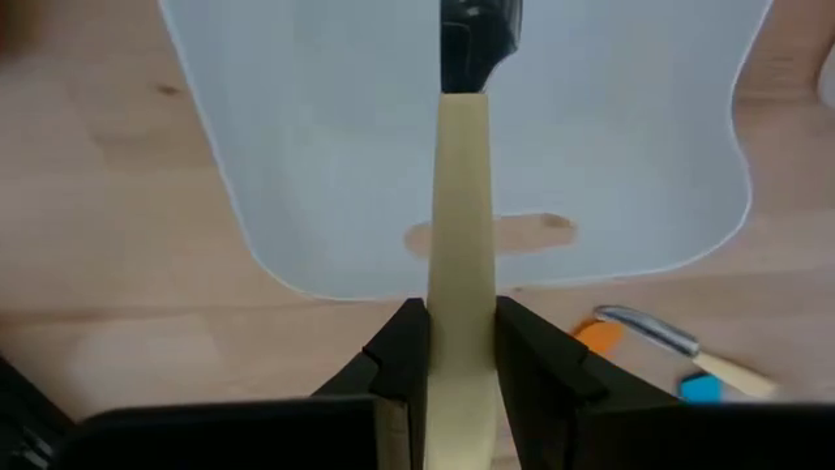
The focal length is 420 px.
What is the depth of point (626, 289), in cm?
26.7
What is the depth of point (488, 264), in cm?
9.8
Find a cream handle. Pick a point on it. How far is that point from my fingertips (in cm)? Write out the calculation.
Where the fingertips would meet: pixel (460, 313), depth ~ 11.0 cm
Cream handle: pixel (462, 406), depth ~ 8.9 cm
Forward = object depth - fingertip depth = 8.9 - 11.0 = -2.1 cm
Right of the fingertips ~ -0.1 cm
Down from the fingertips ~ 1.6 cm
Straight-line distance = sqrt(forward**2 + right**2 + down**2) = sqrt((-2.1)**2 + (-0.1)**2 + 1.6**2) = 2.6 cm
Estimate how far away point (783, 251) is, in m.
0.252
